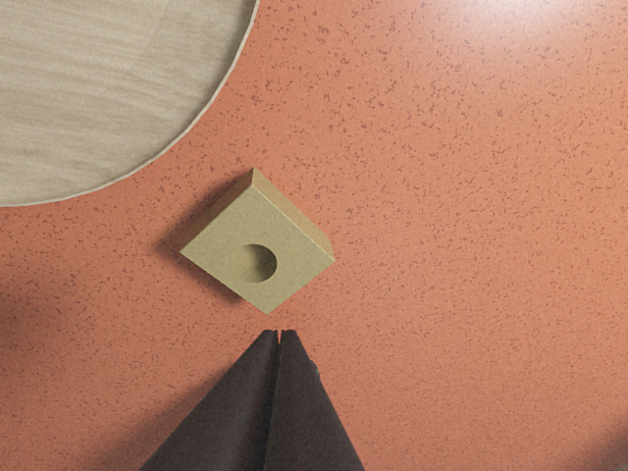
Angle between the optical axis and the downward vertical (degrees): 30
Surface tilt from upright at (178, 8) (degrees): 78
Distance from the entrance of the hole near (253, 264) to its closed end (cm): 1.4
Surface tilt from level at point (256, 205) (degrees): 0
